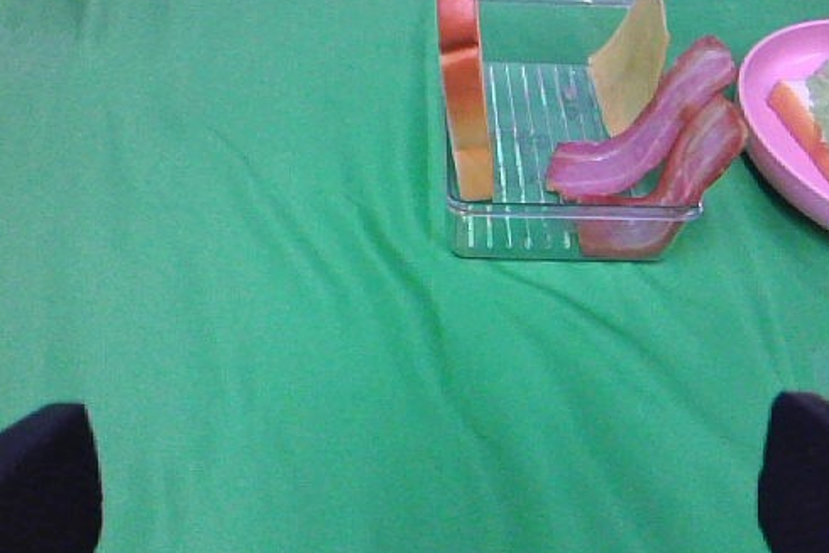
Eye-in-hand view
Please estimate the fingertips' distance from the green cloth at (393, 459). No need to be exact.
Right now, the green cloth at (393, 459) is 273 mm from the gripper tips.
